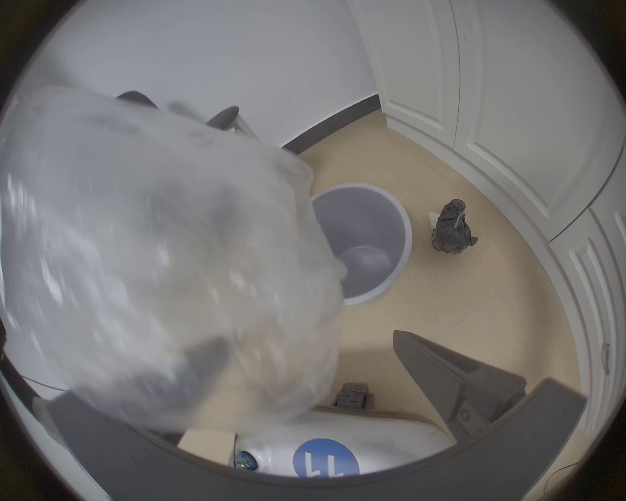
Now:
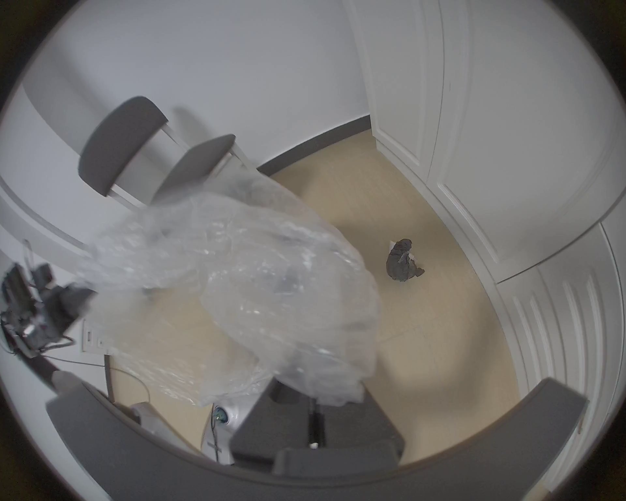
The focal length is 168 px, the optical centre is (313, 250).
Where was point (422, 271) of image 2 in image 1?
[475, 239]
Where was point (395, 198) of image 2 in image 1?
[421, 170]
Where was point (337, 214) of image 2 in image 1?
hidden
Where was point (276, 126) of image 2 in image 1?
[279, 113]
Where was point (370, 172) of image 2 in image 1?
[387, 149]
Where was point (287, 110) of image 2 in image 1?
[290, 95]
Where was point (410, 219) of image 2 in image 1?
[443, 188]
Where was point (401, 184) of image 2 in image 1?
[423, 156]
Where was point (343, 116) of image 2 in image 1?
[347, 99]
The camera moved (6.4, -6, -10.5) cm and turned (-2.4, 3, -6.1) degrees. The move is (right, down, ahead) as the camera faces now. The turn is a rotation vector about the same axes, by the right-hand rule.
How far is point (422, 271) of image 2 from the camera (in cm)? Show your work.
In image 1: (475, 239)
Lens distortion: too large to triangulate
Depth ≈ 43.2 cm
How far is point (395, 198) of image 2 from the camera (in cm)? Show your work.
In image 1: (421, 170)
Lens distortion: too large to triangulate
Depth ≈ 62.7 cm
